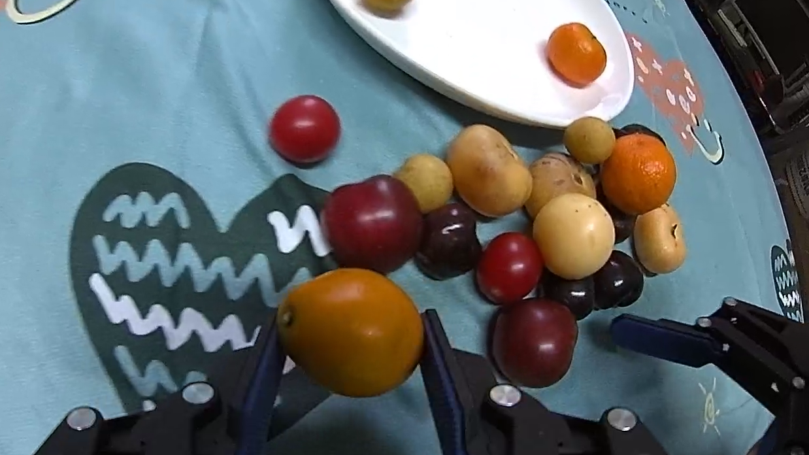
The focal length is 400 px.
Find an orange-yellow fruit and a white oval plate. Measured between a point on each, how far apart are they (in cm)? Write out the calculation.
Orange-yellow fruit: at (351, 333), depth ≈ 9.8 cm
White oval plate: at (488, 17), depth ≈ 24.9 cm
Difference across the image ≈ 19.6 cm
Depth difference = 24.9 − 9.8 = 15.1 cm
Straight-line distance = √(difference across the image² + depth difference²) = √(19.6² + 15.1²) = 24.7 cm
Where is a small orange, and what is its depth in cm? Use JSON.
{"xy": [576, 53], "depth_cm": 21.9}
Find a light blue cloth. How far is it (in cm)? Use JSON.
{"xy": [88, 76], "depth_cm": 17.4}
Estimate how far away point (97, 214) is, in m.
0.153
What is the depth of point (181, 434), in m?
0.063
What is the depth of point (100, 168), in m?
0.160
